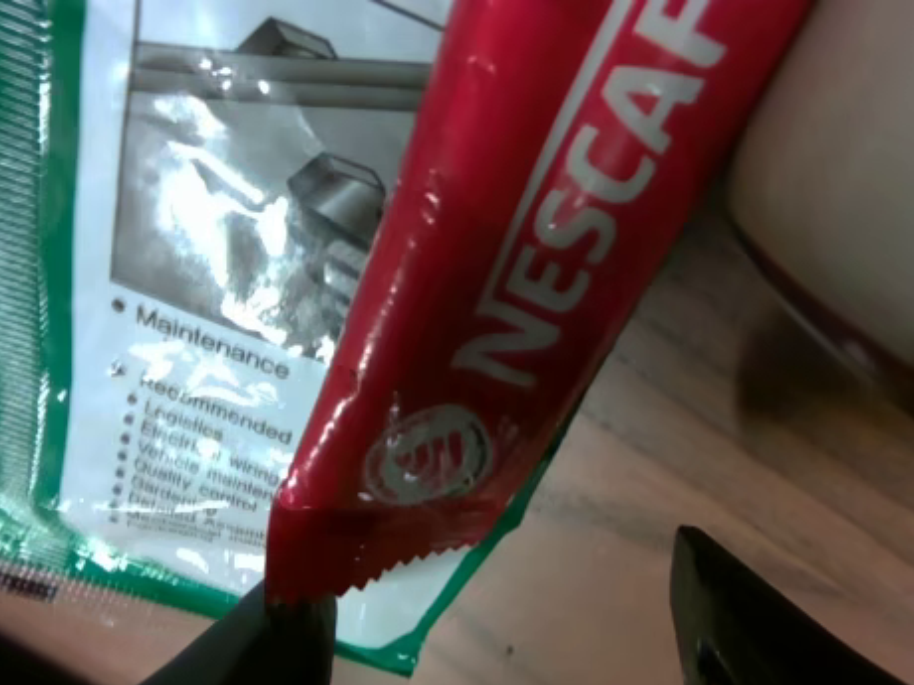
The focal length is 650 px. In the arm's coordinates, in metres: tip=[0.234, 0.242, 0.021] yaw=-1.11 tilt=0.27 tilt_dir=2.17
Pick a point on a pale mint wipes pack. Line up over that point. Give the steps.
Pale mint wipes pack: pixel (132, 151)
Spot straight below the gripper: (535, 457)
Error right in the picture ≈ -0.036 m
Error up in the picture ≈ 0.063 m
Picture right, in the arm's axes = (cos(yaw), sin(yaw)) = (cos(-1.11), sin(-1.11)) = (0.445, -0.896)
Picture up, in the arm's axes = (-sin(yaw), cos(yaw)) = (0.896, 0.445)
Move = error right * picture right + error up * picture up = -0.036 * (0.445, -0.896) + 0.063 * (0.896, 0.445) = (0.040, 0.060) m
Target = tip + move = (0.234, 0.242) + (0.040, 0.060) = (0.274, 0.302) m
Length of the move = sqrt(0.040^2 + 0.060^2) = 0.072 m
Lined up before moving (within 0.02 m)? 0.072 >= 0.02, so no
